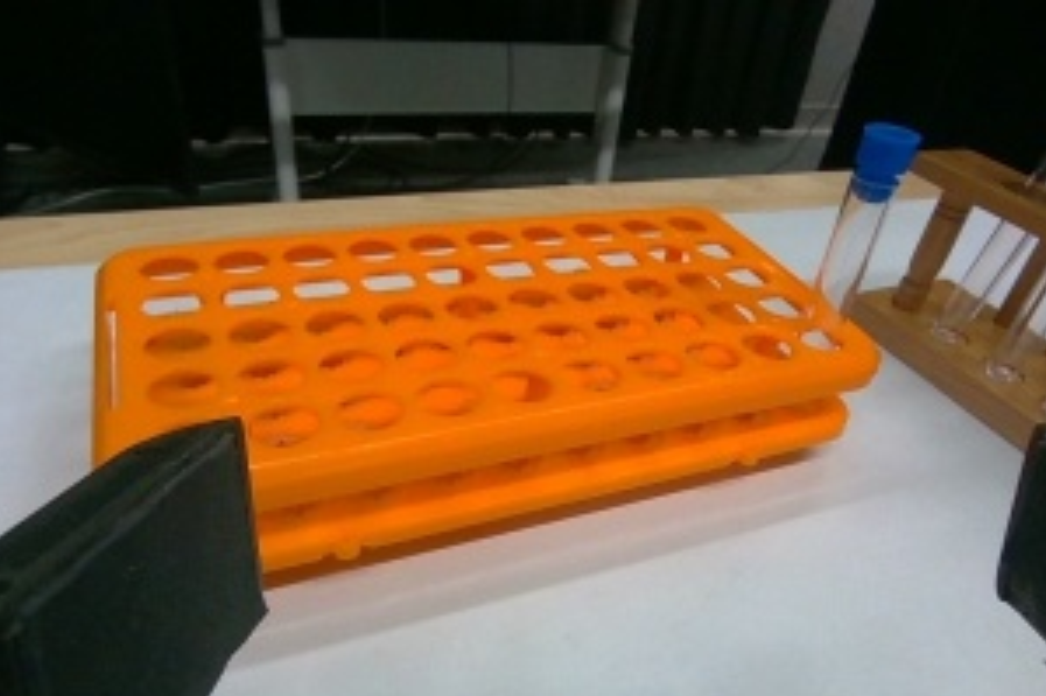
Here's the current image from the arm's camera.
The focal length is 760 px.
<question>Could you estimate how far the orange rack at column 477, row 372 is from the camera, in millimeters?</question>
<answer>Maybe 226 mm.</answer>
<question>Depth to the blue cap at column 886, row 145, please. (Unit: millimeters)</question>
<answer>Depth: 223 mm.</answer>
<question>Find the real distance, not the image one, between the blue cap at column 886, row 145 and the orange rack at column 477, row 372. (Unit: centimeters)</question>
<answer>Straight line: 13.8 cm.</answer>
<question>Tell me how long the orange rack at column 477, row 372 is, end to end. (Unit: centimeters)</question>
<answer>About 24.0 cm, I think.</answer>
